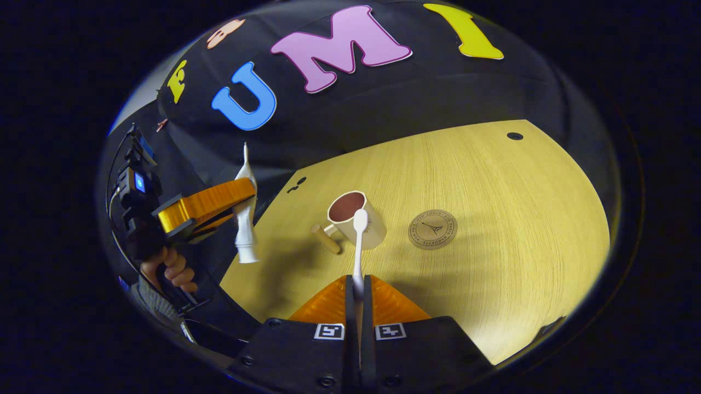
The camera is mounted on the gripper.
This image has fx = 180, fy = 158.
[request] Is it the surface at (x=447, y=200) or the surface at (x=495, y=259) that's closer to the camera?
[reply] the surface at (x=495, y=259)
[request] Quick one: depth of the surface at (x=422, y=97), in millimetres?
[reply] approximately 449 millimeters
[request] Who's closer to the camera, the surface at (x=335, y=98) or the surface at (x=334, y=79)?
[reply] the surface at (x=334, y=79)
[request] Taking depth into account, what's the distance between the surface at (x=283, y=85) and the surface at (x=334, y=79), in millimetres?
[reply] approximately 191 millimeters
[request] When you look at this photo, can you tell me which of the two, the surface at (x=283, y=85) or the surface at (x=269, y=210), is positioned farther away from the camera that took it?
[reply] the surface at (x=269, y=210)
